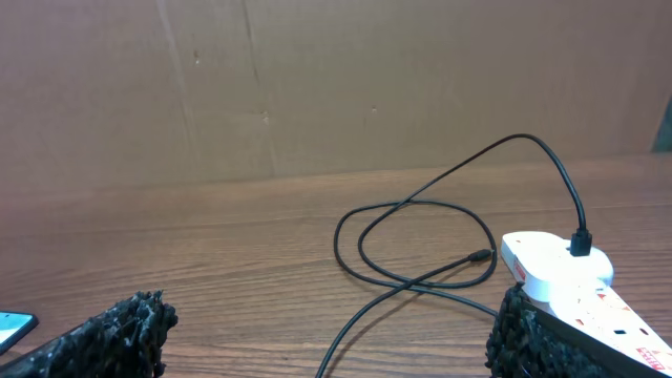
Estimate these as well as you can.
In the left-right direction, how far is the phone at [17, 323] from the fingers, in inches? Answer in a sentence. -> The sideways correction needed to align the end effector with the phone at [17, 323] is 13.0in to the left.
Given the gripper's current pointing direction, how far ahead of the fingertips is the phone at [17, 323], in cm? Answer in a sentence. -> The remaining forward travel before the fingers are even with the phone at [17, 323] is 18.7cm.
